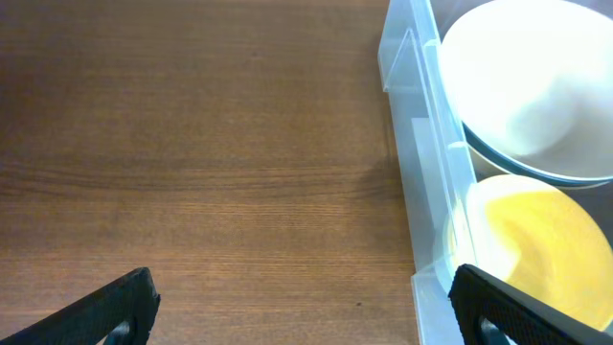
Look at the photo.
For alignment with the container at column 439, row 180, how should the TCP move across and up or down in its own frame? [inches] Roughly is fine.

4 inches right, then 1 inch down

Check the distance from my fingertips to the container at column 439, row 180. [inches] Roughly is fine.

6 inches

